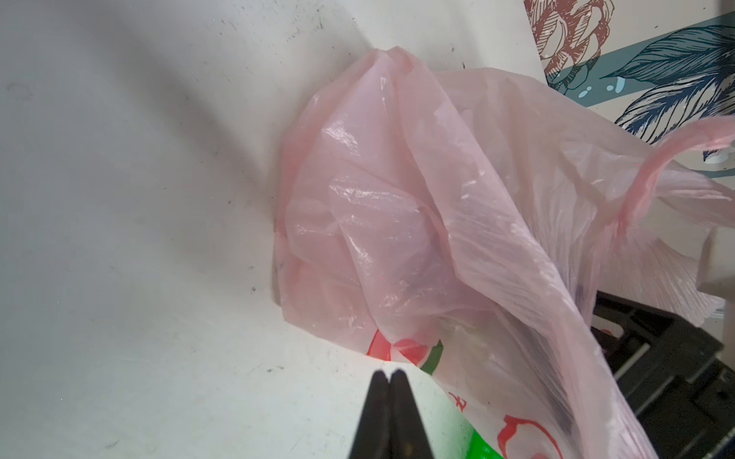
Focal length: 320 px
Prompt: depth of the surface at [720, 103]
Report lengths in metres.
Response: That's 0.471 metres.

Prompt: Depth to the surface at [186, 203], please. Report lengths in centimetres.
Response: Roughly 15.4 centimetres.

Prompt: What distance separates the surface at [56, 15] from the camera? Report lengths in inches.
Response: The surface at [56, 15] sits about 4.8 inches away.

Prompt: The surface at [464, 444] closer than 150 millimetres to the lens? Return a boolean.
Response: false

